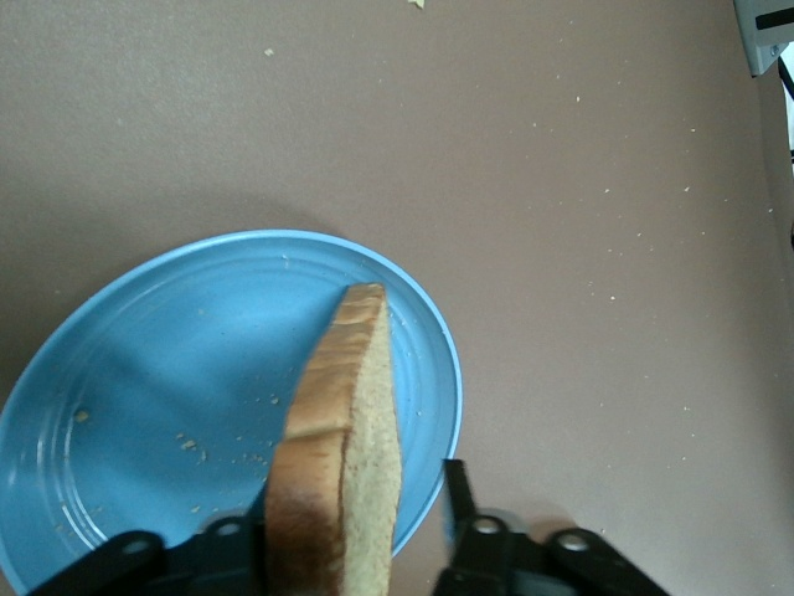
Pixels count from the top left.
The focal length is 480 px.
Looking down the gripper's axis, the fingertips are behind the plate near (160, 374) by 3.2 centimetres.
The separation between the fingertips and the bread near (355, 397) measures 4.5 centimetres.
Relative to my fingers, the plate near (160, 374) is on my left.
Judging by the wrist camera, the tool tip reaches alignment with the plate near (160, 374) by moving up.
